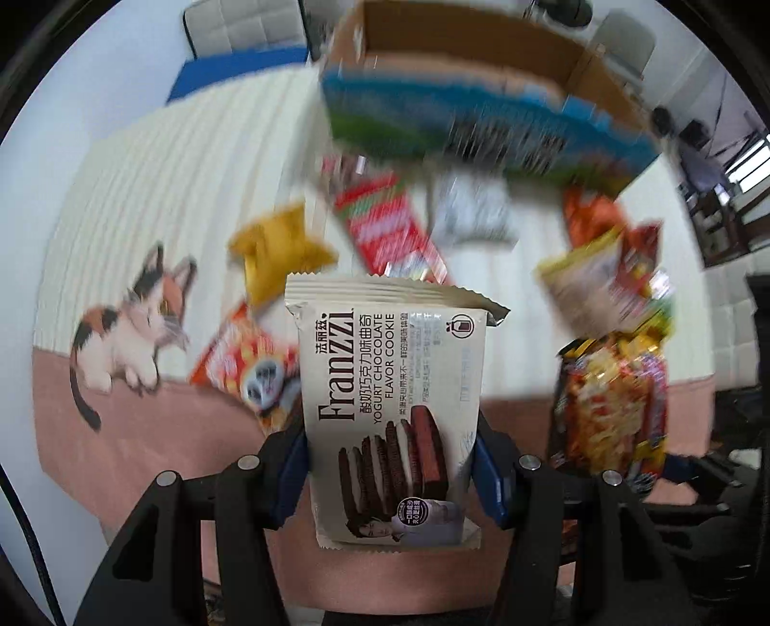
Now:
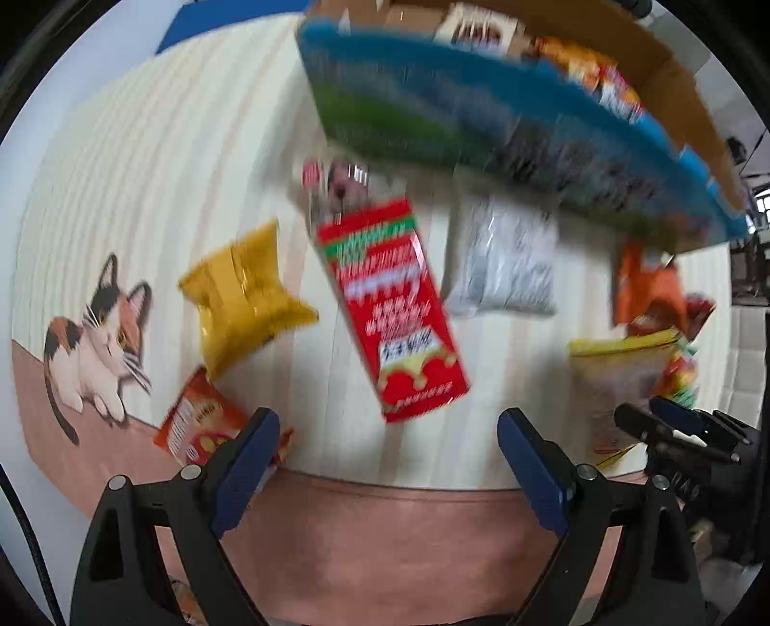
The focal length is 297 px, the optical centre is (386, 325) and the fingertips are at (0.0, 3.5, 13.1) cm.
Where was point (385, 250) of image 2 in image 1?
[382, 205]
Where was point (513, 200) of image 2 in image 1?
[468, 171]
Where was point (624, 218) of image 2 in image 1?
[558, 173]
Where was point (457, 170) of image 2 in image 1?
[425, 159]
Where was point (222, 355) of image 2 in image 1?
[264, 287]
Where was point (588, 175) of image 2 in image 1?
[513, 142]
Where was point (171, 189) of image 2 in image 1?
[215, 186]
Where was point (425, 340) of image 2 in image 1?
[420, 259]
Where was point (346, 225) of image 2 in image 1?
[355, 192]
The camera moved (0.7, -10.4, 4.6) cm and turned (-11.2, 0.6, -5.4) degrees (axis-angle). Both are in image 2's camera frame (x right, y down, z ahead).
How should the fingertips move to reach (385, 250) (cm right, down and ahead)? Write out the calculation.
In image 1: (382, 205)
Lens distortion: small
With the camera's turn undone = (382, 205) rotated by (11.2, -0.6, 5.4) degrees = (394, 131)
Parallax in y = 131 − 250 = -119 px
Pixels from centre = 131 − 325 = -194 px
Depth = (focal length × move down − pixels from centre × move ahead) / parallax = (297 × (-10.4) − (-194) × 4.6) / (-119) = (-3088.8 − (-892.4)) / (-119) = -2196.4 / (-119) = 18.5 cm
Right of the camera = (x − centre x) × depth / focal length = (385 − 386) × 18.5 / 297 = -0.1 cm
Down from the camera = (y − centre y) × depth / focal length = (250 − 325) × 18.5 / 297 = -4.7 cm
Offset = (right, down, depth) − fingertips = (-0.1, -4.7, 18.5) − (0.0, 3.5, 13.1) = (-0.1, -8.2, 5.4) cm
Is that point where the fingertips would close? no
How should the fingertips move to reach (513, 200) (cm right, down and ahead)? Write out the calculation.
In image 1: (468, 171)
Lens distortion: too large to triangulate
Depth ≈ 17.5 cm
Right of the camera ≈ 8.6 cm
Down from the camera ≈ -8.5 cm
Offset = (right, down, depth) − fingertips = (8.6, -8.5, 17.5) − (0.0, 3.5, 13.1) = (8.6, -12.0, 4.4) cm
Is that point where the fingertips would close? no
